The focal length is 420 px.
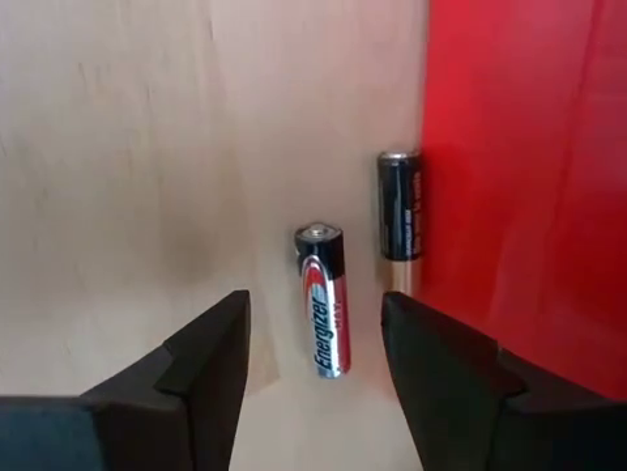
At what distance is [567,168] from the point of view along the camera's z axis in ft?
0.311

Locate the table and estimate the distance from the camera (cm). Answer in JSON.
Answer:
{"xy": [60, 172], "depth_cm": 10.4}

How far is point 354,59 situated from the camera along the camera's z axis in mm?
128

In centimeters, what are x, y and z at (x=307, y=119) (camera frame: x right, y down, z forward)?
(-0.2, -3.5, 13.0)

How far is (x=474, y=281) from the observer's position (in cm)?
12.4

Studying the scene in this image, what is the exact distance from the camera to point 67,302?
0.113 m

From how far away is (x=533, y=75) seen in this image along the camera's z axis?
0.096 m

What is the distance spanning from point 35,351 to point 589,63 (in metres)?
0.150

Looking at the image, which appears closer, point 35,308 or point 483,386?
point 483,386

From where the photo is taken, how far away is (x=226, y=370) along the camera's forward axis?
0.077 metres

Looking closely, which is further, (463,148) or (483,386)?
(463,148)

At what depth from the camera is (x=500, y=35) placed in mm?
101

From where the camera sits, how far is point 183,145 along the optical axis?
0.117 meters

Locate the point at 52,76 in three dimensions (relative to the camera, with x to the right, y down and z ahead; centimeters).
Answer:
(-6.3, -3.8, 9.7)

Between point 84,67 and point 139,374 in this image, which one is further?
point 84,67

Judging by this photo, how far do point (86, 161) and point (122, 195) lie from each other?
0.013m

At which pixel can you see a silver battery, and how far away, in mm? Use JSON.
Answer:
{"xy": [323, 318], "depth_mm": 137}

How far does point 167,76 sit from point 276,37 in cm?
3.2

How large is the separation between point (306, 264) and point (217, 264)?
0.028m
